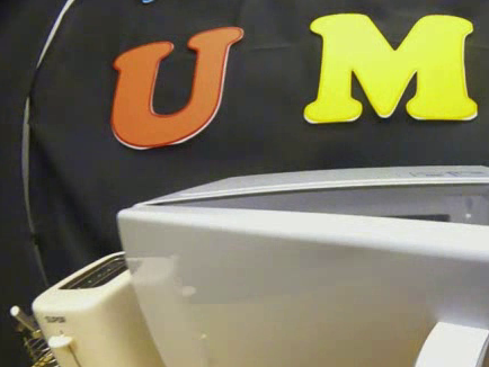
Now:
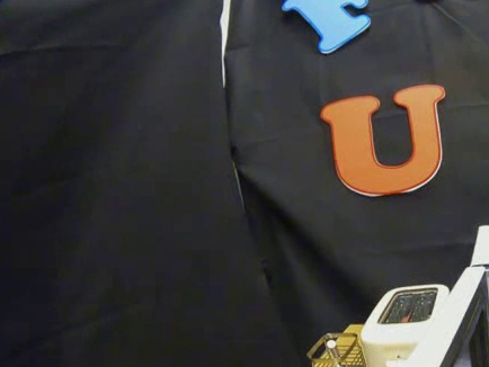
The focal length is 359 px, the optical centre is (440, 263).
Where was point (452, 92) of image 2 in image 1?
[251, 35]
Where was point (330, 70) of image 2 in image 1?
[143, 19]
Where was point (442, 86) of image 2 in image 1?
[242, 28]
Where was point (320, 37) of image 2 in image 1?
out of view
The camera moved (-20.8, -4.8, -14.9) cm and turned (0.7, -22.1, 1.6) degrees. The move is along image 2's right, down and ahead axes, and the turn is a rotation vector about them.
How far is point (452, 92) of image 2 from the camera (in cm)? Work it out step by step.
Same point in image 1: (251, 35)
Lens distortion: too large to triangulate
Depth ≈ 77.8 cm
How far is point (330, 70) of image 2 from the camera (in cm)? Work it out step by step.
Same point in image 1: (143, 19)
Lens distortion: too large to triangulate
Depth ≈ 76.2 cm
